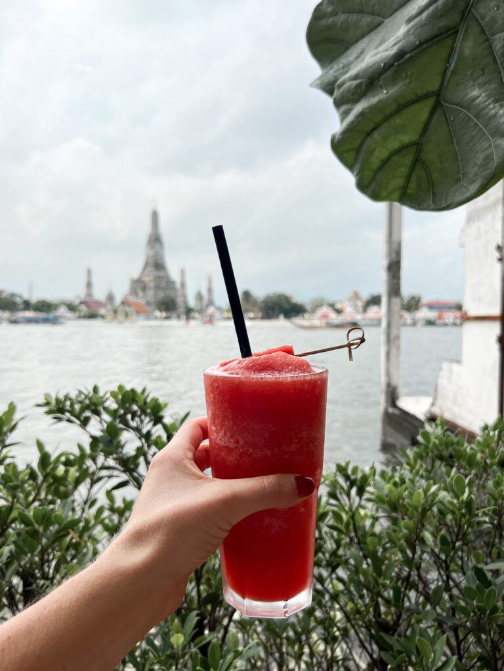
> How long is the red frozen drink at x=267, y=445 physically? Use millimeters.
171 mm
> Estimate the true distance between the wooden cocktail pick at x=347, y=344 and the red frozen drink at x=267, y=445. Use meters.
0.084 m
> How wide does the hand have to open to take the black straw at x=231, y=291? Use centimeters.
0.6 cm
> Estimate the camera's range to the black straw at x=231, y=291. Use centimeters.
45.5 cm
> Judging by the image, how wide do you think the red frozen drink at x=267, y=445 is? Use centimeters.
7.1 cm
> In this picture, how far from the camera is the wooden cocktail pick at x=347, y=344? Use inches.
17.2 in
